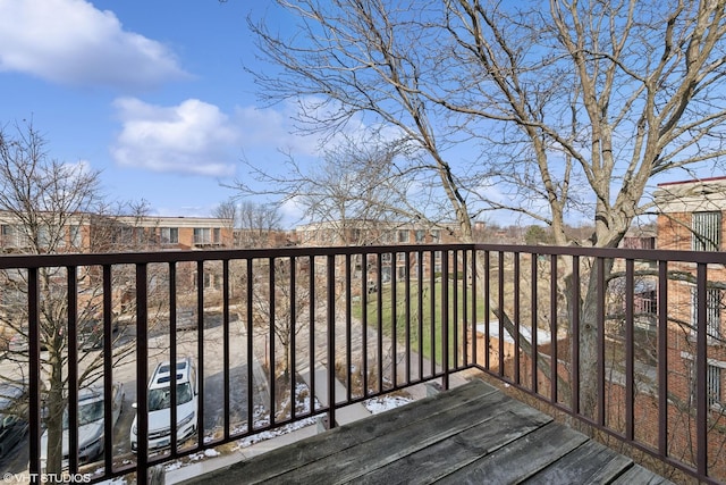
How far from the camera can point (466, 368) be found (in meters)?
2.24

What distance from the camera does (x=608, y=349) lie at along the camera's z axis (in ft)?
19.6

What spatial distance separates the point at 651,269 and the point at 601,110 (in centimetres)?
222

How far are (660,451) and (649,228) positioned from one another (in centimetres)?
459

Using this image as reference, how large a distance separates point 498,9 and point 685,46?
216cm

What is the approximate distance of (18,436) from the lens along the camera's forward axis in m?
6.98

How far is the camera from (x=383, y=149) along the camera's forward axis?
16.5ft

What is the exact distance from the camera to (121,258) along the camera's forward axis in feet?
4.16

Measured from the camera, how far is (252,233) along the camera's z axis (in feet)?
38.8

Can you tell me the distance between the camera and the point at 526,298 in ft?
26.0

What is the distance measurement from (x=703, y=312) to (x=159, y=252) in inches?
80.9

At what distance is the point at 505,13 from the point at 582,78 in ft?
4.30

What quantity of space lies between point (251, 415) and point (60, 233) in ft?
20.7

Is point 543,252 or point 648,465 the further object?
point 648,465

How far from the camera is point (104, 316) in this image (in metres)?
1.28

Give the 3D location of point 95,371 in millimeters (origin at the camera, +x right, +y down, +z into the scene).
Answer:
(-4937, 2390, 6441)

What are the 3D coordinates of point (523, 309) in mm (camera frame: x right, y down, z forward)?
(4698, 1959, 10203)

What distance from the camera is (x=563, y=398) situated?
516 centimetres

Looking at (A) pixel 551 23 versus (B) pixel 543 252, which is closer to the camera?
(B) pixel 543 252

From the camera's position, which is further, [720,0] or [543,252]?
[720,0]

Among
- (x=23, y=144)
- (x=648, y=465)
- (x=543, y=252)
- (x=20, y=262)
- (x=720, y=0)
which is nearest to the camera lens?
(x=20, y=262)

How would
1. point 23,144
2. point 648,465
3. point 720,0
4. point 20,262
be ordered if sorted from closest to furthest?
point 20,262 < point 648,465 < point 720,0 < point 23,144

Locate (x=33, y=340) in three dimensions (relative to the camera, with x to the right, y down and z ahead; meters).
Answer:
(-1.09, 0.32, 1.15)
